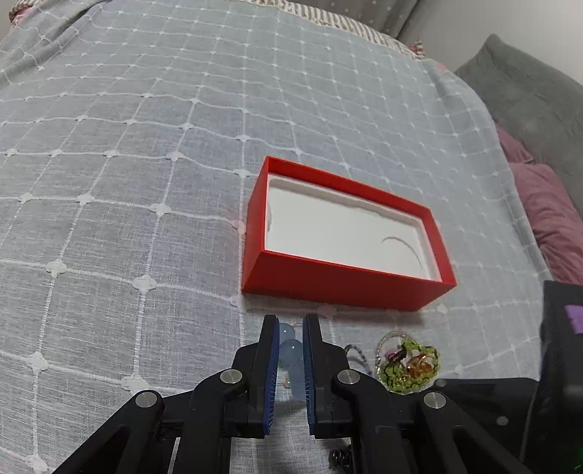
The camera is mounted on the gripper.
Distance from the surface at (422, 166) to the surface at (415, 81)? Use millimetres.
406 mm

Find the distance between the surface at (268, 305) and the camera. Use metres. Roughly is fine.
0.20 m

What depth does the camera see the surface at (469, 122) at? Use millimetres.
606 mm

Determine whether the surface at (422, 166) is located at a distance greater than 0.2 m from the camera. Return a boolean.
true

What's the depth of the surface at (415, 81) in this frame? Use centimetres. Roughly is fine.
68 cm

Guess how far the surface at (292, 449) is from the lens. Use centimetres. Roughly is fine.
14 cm

